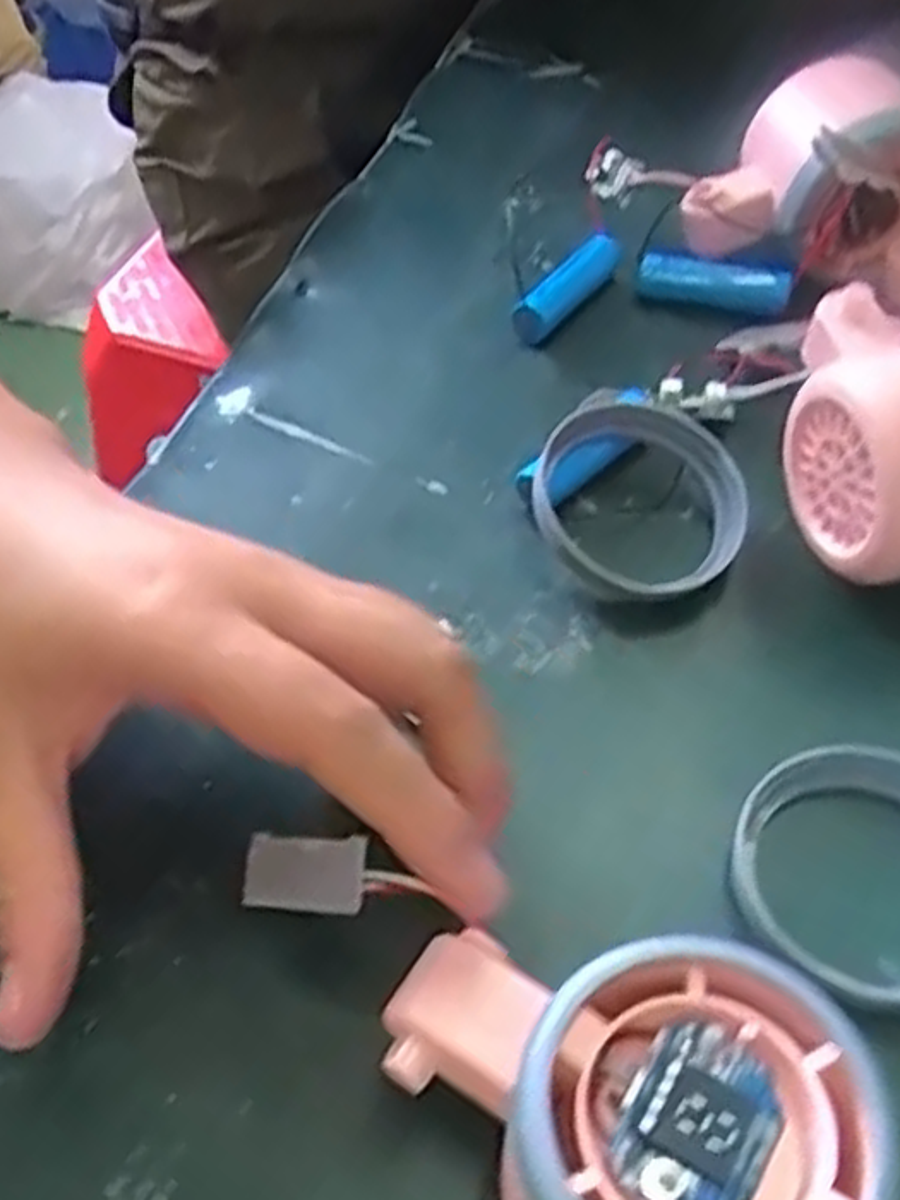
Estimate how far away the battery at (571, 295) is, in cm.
38.6
